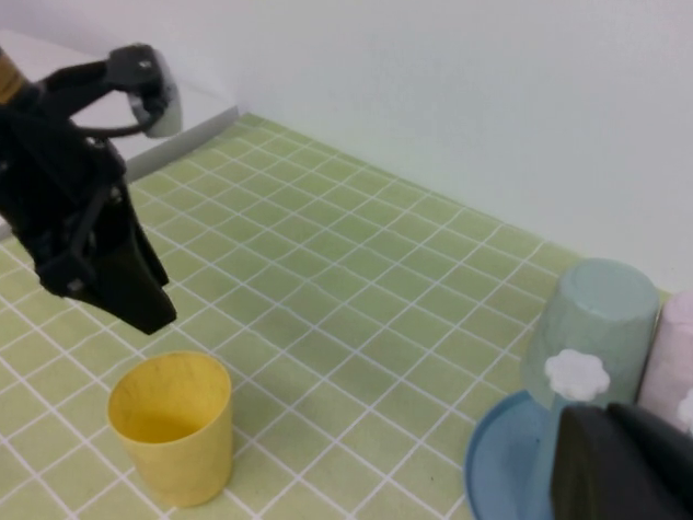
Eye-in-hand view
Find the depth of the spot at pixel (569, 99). Close to 60.4 cm.
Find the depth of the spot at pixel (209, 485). Close to 44.6 cm.
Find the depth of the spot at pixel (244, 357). Close to 57.5 cm.
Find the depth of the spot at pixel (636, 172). Close to 59.7 cm.
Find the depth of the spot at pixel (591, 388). Close to 34.5 cm.
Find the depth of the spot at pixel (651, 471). Close to 8.9 cm.
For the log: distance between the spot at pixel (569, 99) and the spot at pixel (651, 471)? Roughly 56.6 cm.
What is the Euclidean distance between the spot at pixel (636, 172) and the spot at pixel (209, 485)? Best guess: 44.5 cm.
